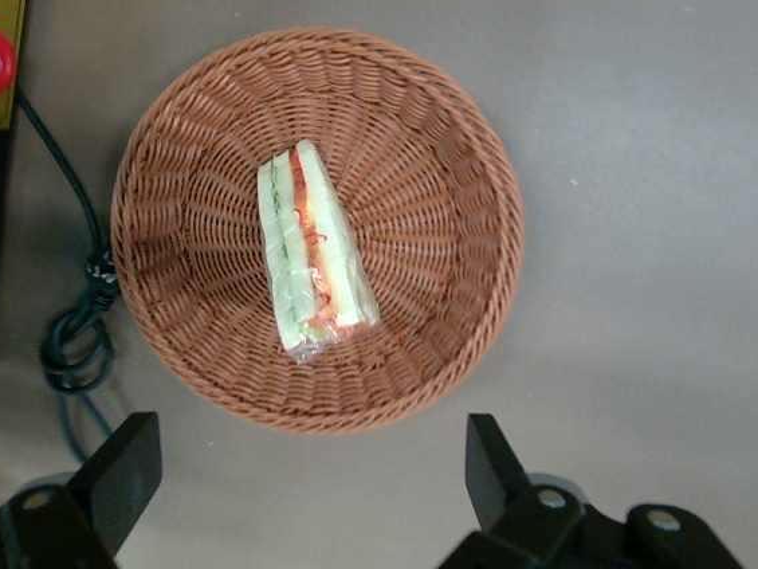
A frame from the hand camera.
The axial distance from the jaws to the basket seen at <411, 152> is 24.6 centimetres.
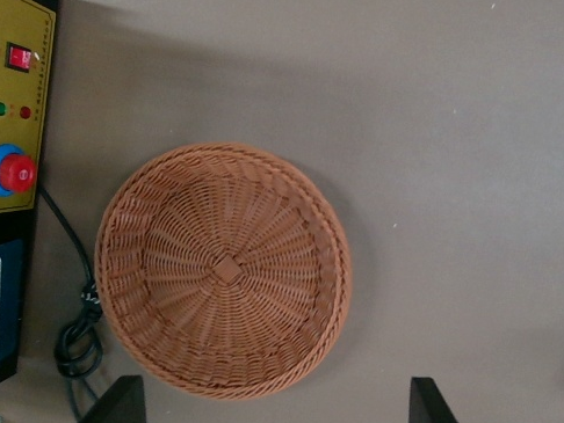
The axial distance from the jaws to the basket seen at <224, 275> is 37.0 centimetres.
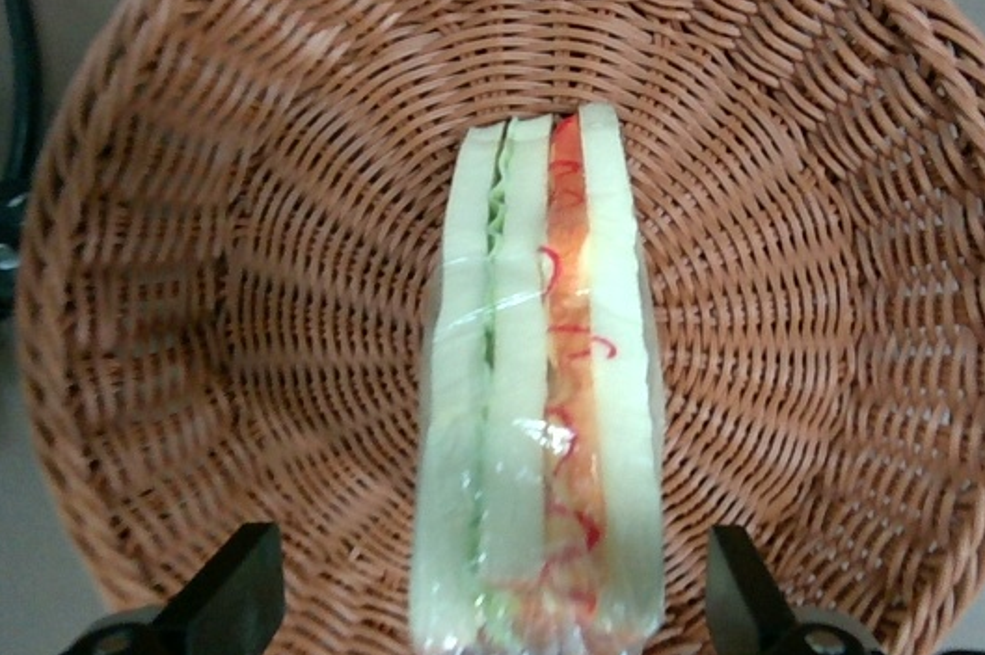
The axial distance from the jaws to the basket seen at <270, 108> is 8.8 centimetres.
